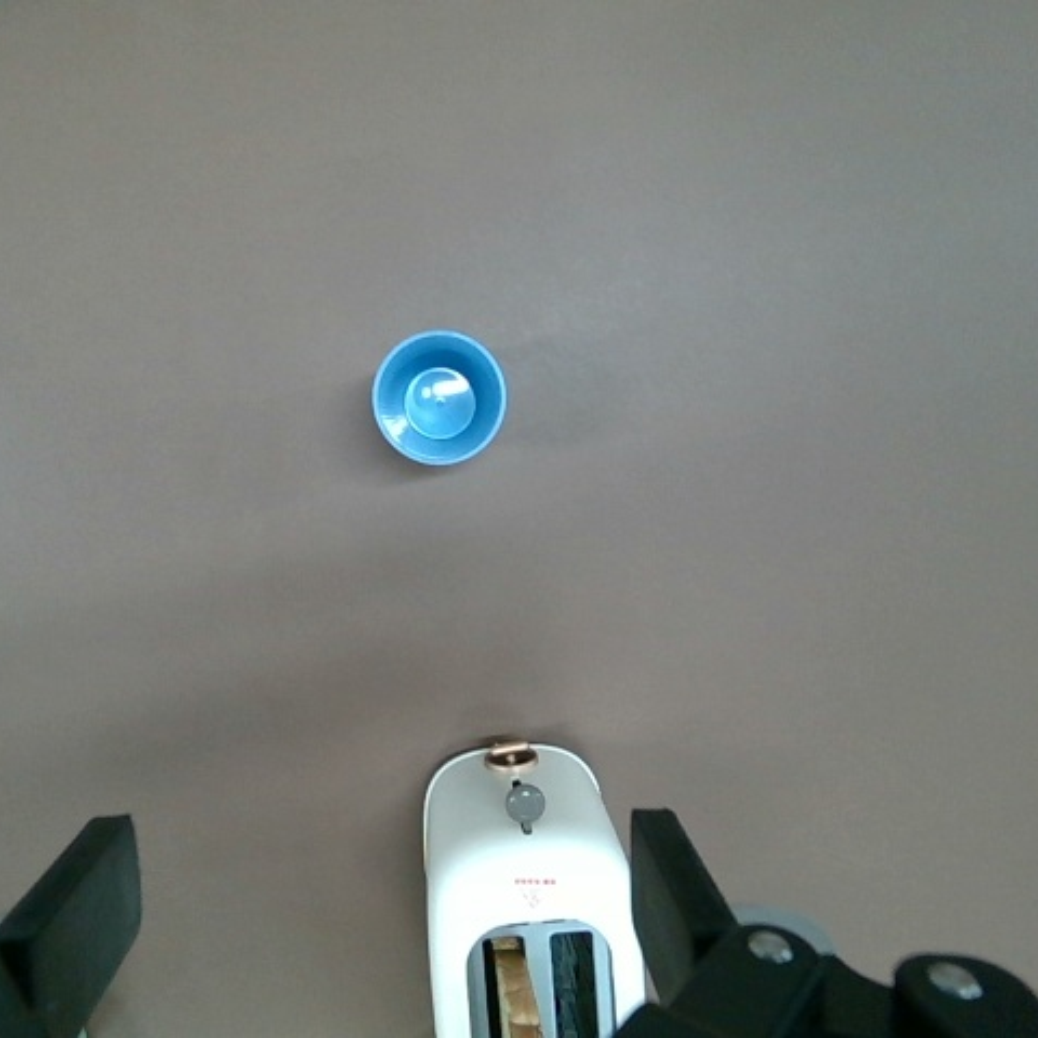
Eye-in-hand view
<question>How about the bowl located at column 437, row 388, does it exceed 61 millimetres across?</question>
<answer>yes</answer>
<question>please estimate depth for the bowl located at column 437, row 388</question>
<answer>Maybe 577 millimetres.</answer>
